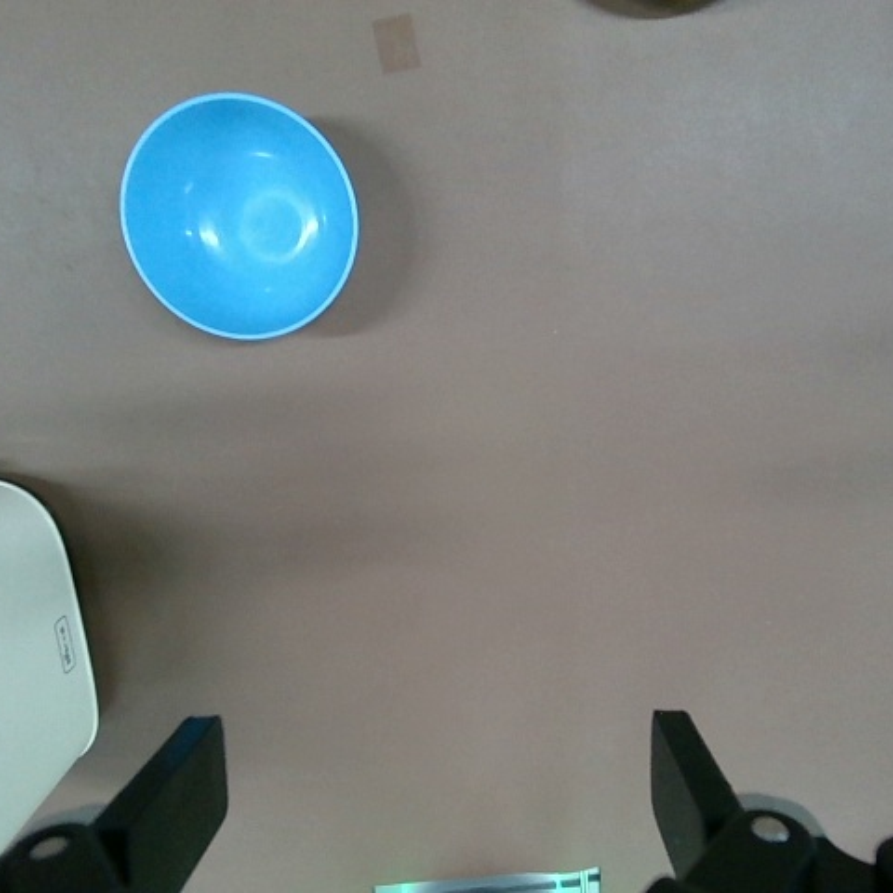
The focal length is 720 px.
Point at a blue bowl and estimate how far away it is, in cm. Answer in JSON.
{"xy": [240, 209], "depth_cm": 44.9}
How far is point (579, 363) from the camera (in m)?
0.491
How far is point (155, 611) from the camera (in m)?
0.531
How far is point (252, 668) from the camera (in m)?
0.547
